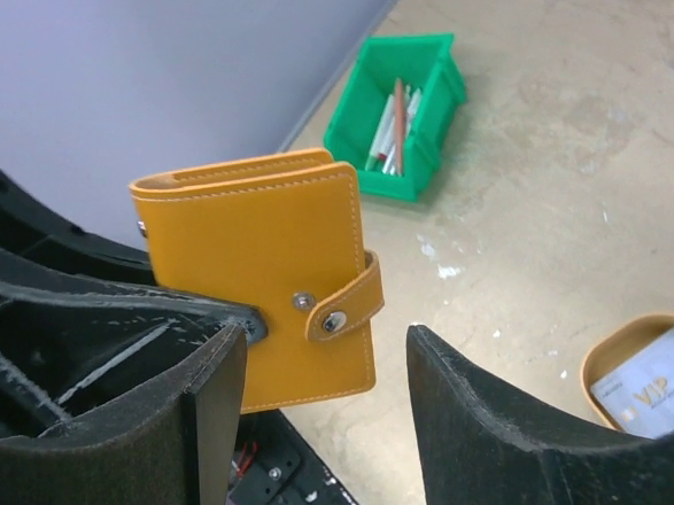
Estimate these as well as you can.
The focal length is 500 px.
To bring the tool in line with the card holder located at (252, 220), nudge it left.
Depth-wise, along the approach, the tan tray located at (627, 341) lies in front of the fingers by 13.8 centimetres.
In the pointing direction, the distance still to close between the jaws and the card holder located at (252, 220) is 4.3 centimetres.
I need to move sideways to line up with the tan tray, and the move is 24.8 centimetres right.
